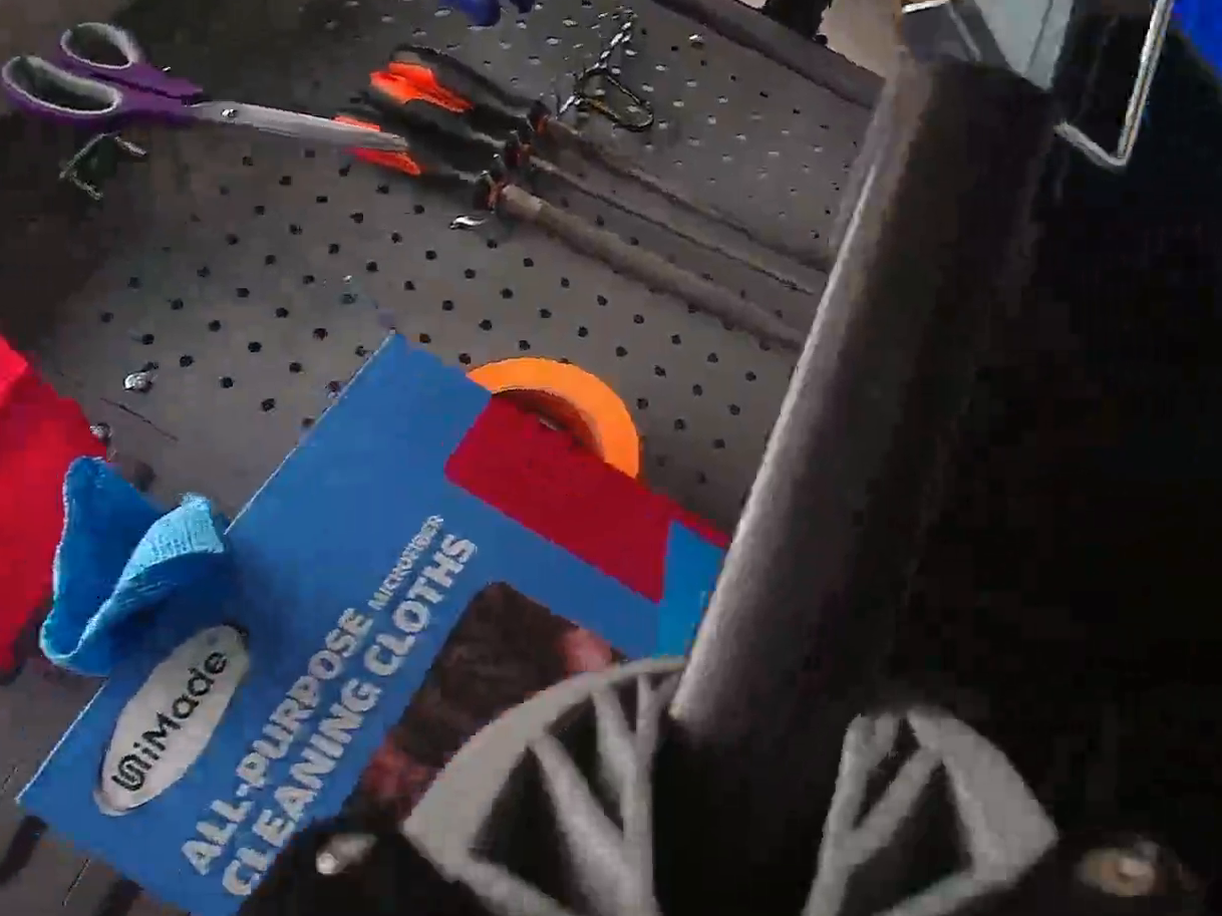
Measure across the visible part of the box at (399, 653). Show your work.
Physical size ≈ 17.7 cm
Edges: (184, 908), (576, 445)
Apparent size = √((576 - 184)² + (908 - 445)²) = 607 px
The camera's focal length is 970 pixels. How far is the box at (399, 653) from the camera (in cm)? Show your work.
Depth = focal length · physical size / apparent size = 970 · 17.7 / 607 = 28.3 cm
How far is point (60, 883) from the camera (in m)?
0.374
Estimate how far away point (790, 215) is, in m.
0.657
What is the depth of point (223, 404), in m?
0.495
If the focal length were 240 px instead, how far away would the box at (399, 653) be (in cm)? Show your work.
Depth = focal length · physical size / apparent size = 240 · 17.7 / 607 = 7.0 cm
